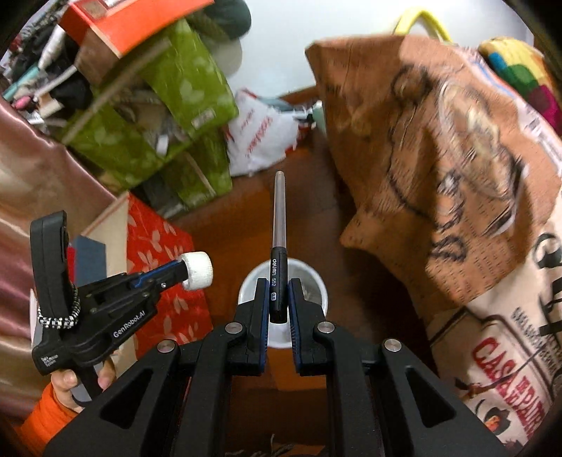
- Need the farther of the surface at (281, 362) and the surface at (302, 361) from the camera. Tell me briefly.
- The surface at (281, 362), I'd say.
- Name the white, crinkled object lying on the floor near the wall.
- It looks like a white plastic bag.
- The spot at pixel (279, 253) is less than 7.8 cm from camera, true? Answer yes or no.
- No.
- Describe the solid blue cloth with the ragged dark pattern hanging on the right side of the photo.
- The cloth with the ragged dark pattern on the right is brown, not solid blue.
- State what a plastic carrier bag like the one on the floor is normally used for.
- It is normally used for carrying shopping or other items.
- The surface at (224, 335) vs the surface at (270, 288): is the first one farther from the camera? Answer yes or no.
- No.
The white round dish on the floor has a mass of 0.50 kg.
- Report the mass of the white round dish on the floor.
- The white round dish has a mass of 0.50 kg.
